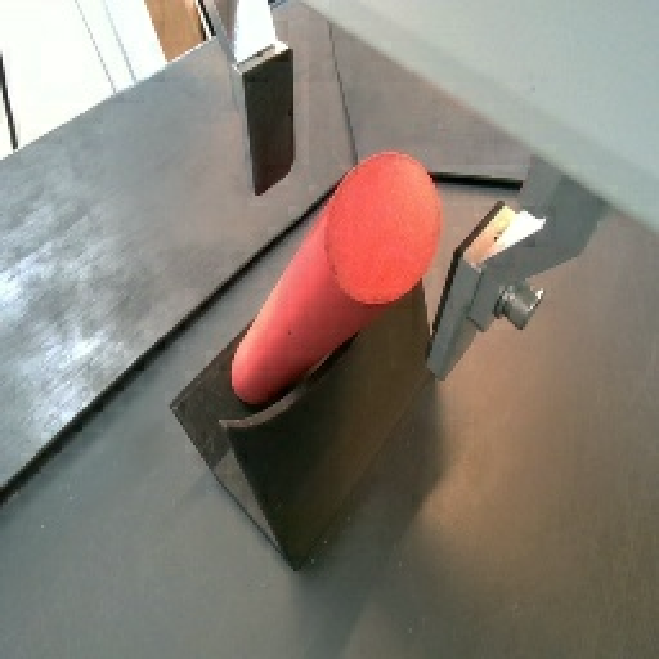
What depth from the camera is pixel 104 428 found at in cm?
31.8

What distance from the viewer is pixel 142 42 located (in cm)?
49.2

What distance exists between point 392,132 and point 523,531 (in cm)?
35.4

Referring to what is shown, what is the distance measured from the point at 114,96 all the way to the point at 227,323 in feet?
0.757

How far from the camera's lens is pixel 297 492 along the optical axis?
0.180 meters

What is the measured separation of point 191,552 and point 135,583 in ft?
0.108

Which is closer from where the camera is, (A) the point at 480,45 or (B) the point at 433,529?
(A) the point at 480,45

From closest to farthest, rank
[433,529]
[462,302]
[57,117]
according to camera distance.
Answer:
1. [462,302]
2. [433,529]
3. [57,117]

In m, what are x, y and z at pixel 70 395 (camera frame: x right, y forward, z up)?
(-0.204, 0.325, -0.038)

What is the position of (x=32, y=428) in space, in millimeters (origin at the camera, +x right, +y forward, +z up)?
(-226, 311, -56)

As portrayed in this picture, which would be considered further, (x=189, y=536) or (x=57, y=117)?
(x=57, y=117)

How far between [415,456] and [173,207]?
30.7 centimetres

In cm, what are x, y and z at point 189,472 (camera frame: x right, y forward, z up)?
(-8.5, 25.6, -6.7)

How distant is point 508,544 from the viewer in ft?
0.547

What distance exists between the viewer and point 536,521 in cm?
16.9

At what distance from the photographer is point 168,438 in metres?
0.283

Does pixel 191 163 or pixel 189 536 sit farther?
pixel 191 163

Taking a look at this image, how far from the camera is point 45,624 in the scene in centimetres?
21.8

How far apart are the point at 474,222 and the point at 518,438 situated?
0.563 feet

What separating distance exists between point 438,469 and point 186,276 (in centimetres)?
27.6

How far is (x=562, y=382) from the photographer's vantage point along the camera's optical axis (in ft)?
0.679

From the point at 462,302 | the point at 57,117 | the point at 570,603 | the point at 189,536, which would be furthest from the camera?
the point at 57,117

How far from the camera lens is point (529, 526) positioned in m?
0.168
